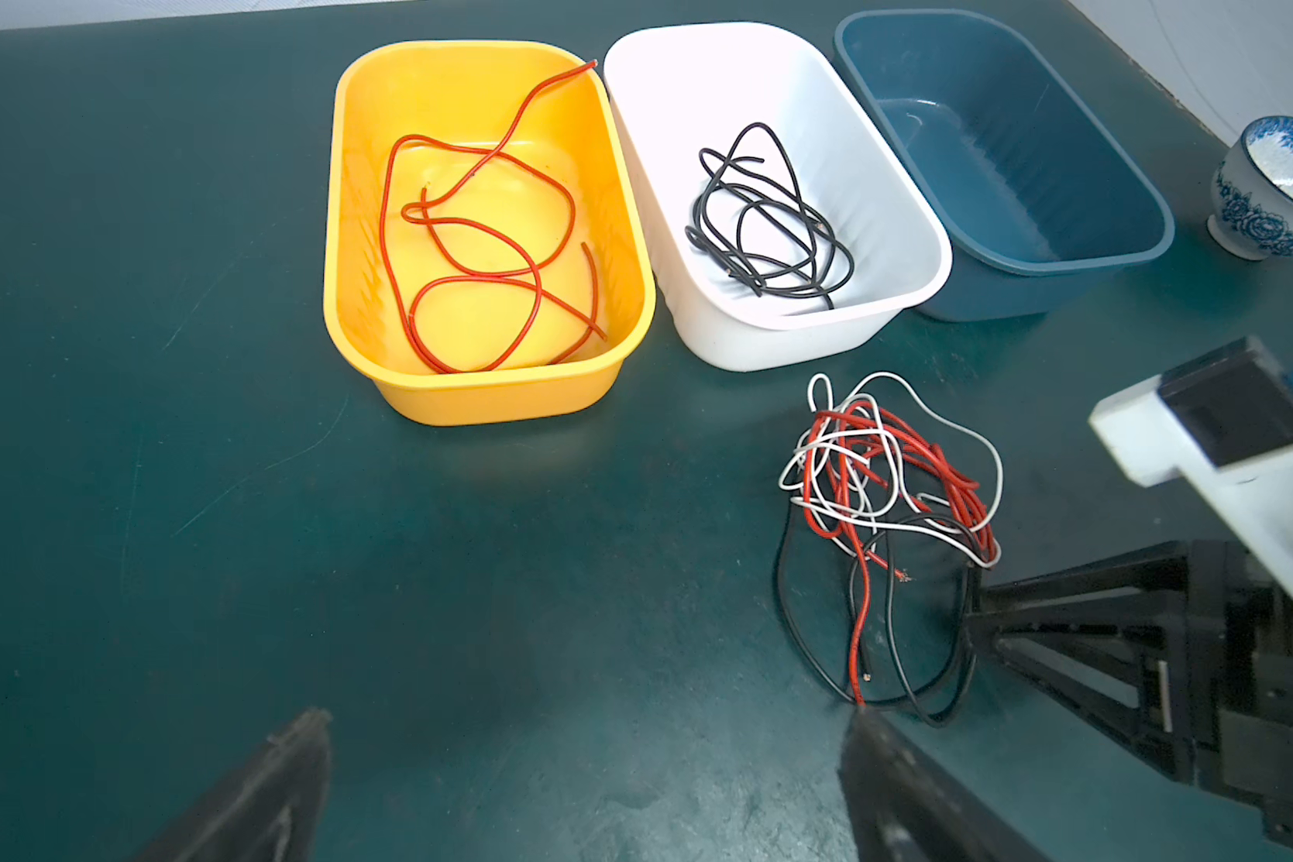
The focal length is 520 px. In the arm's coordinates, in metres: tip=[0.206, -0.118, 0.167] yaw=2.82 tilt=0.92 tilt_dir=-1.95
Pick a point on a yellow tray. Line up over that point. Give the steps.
Yellow tray: at (448, 91)
Where the gripper would land: (546, 731)
Error right in the picture ~ -0.077 m
Error up in the picture ~ 0.364 m
Picture right, in the arm's axes = (cos(yaw), sin(yaw)) = (cos(2.82), sin(2.82)) = (-0.949, 0.316)
Picture up, in the arm's axes = (-sin(yaw), cos(yaw)) = (-0.316, -0.949)
Move = error right * picture right + error up * picture up = -0.077 * (-0.949, 0.316) + 0.364 * (-0.316, -0.949) = (-0.042, -0.370) m
New position = tip + move = (0.206, -0.118) + (-0.042, -0.370) = (0.164, -0.488) m
Distance to move = sqrt((-0.042)**2 + (-0.370)**2) = 0.372 m
Lined up before moving (within 0.02 m)? 0.372 >= 0.02, so no
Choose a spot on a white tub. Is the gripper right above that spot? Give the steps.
White tub: at (696, 82)
Where the gripper would land: (546, 731)
Error right in the picture ~ 0.102 m
Error up in the picture ~ 0.411 m
Picture right, in the arm's axes = (cos(yaw), sin(yaw)) = (cos(2.82), sin(2.82)) = (-0.949, 0.316)
Picture up, in the arm's axes = (-sin(yaw), cos(yaw)) = (-0.316, -0.949)
Move = error right * picture right + error up * picture up = 0.102 * (-0.949, 0.316) + 0.411 * (-0.316, -0.949) = (-0.227, -0.358) m
New position = tip + move = (0.206, -0.118) + (-0.227, -0.358) = (-0.021, -0.476) m
Distance to move = sqrt((-0.227)**2 + (-0.358)**2) = 0.424 m
Lined up (within 0.02 m)? 0.424 >= 0.02, so no
